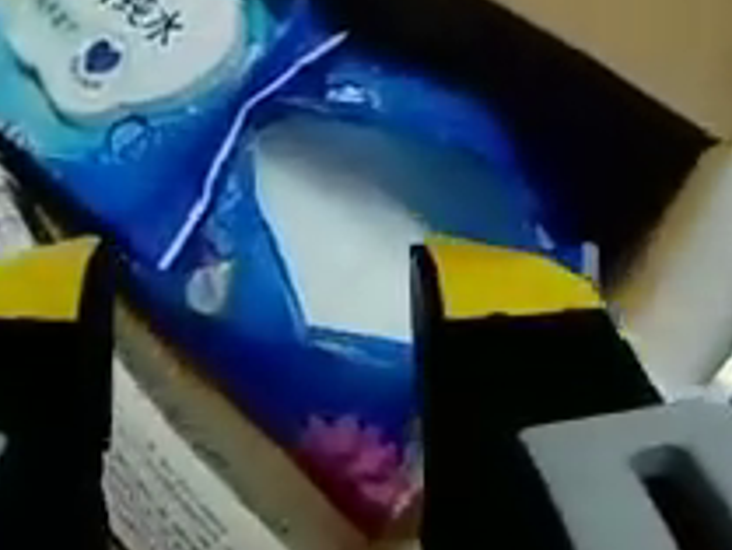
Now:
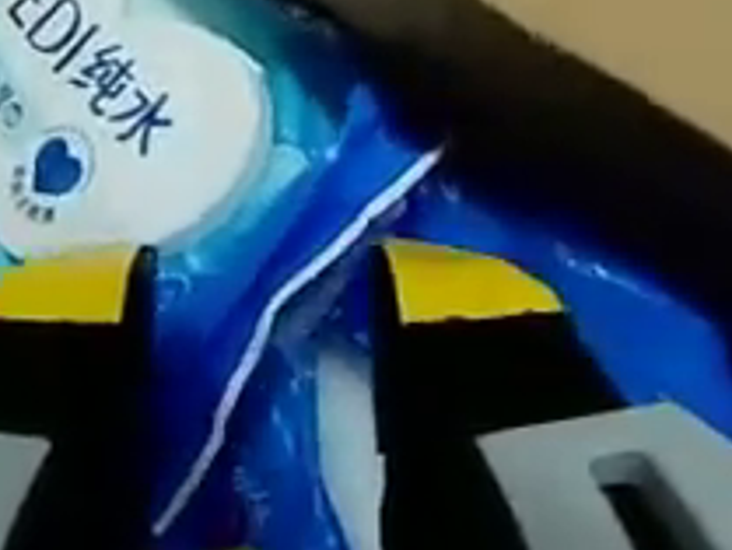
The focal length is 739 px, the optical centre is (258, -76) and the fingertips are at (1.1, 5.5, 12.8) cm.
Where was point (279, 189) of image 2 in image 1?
[248, 67]
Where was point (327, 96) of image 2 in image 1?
[281, 10]
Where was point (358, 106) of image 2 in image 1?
[297, 9]
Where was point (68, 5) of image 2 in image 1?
out of view
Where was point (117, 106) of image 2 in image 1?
[146, 19]
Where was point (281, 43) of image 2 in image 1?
out of view
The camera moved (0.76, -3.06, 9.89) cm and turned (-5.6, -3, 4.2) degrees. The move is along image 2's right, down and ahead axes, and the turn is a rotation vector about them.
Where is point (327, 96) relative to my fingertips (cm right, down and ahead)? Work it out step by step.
In image 1: (281, 10)
Lens distortion: small
With the camera's turn undone = (281, 10) rotated by (5.6, 3, -4.2) degrees = (323, -66)
Parallax in y = -66 - 96 = -162 px
Pixels from centre = -66 - (-76) = 10 px
Depth = (focal length * move down - pixels from centre * move ahead) / parallax = (739 * (-3.06) - 10 * 9.89) / (-162) = (-2261.34 - 98.9) / (-162) = -2360.24 / (-162) = 14.6 cm
Right of the camera = (x - centre x) * depth / focal length = (327 - 258) * 14.6 / 739 = 1.4 cm
Down from the camera = (y - centre y) * depth / focal length = (96 - (-76)) * 14.6 / 739 = 3.4 cm
Offset = (right, down, depth) - fingertips = (1.4, 3.4, 14.6) - (1.1, 5.5, 12.8) = (0.3, -2.1, 1.8) cm
If I closed now, would that point be between the fingertips? no
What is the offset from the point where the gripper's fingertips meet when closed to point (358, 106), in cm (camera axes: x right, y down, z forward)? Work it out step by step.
In image 1: (297, 9)
Lens distortion: small
With the camera's turn undone = (297, 9) rotated by (5.6, 3, -4.2) degrees = (339, -68)
Parallax in y = -68 - 106 = -174 px
Pixels from centre = -68 - (-76) = 8 px
Depth = (focal length * move down - pixels from centre * move ahead) / parallax = (739 * (-3.06) - 8 * 9.89) / (-174) = (-2261.34 - 79.12) / (-174) = -2340.46 / (-174) = 13.5 cm
Right of the camera = (x - centre x) * depth / focal length = (358 - 258) * 13.5 / 739 = 1.8 cm
Down from the camera = (y - centre y) * depth / focal length = (106 - (-76)) * 13.5 / 739 = 3.3 cm
Offset = (right, down, depth) - fingertips = (1.8, 3.3, 13.5) - (1.1, 5.5, 12.8) = (0.7, -2.2, 0.7) cm
If I closed now, would that point be between the fingertips? no
